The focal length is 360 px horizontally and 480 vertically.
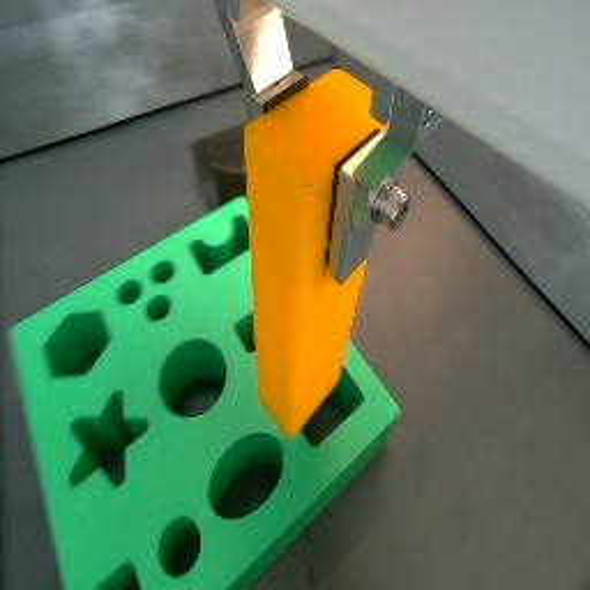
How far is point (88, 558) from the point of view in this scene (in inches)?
8.69

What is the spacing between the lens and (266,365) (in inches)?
7.67

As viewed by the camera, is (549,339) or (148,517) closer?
(148,517)

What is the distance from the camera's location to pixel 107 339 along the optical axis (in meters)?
0.332

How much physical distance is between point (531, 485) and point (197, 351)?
11.44 inches

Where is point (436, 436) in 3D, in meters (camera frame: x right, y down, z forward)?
(0.130, 0.091, 0.314)

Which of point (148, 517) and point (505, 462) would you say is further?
point (505, 462)

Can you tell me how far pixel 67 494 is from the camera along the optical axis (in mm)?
238

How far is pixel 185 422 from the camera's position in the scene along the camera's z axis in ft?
0.866

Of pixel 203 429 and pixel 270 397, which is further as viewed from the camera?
pixel 203 429

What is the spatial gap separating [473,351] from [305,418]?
0.219 meters

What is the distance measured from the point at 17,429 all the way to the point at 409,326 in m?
0.370

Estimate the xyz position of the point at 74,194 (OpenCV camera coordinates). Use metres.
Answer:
(-0.273, -0.099, 0.458)

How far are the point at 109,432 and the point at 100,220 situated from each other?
233mm

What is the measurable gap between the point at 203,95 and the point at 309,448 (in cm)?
47.8

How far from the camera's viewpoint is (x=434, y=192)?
0.470 metres

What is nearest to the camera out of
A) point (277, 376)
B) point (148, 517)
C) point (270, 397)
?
point (277, 376)

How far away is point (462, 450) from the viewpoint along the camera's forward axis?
0.308m

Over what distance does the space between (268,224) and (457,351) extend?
11.37 inches

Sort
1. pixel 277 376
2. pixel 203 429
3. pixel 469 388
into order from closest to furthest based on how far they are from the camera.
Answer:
pixel 277 376
pixel 203 429
pixel 469 388

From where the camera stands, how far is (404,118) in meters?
0.098

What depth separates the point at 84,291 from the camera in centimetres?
32.0

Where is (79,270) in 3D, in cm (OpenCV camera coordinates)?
(-23.1, -2.2, 39.7)
